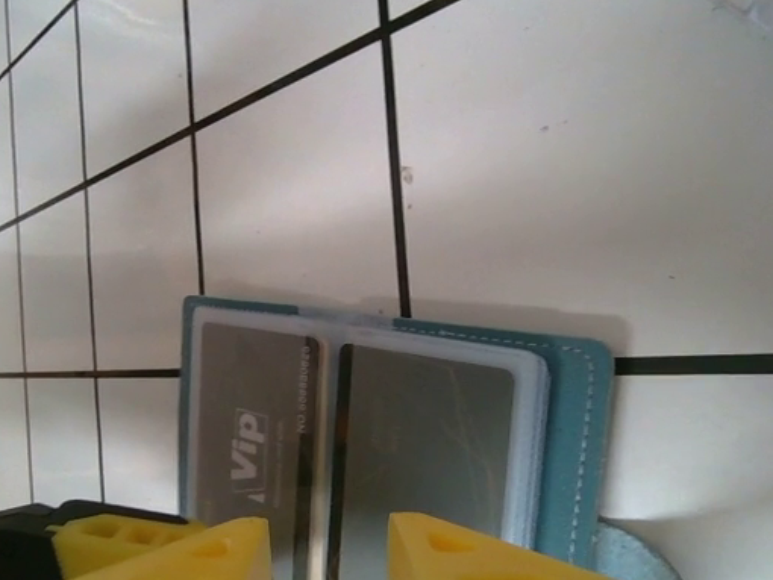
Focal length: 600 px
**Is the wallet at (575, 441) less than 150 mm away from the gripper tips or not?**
yes

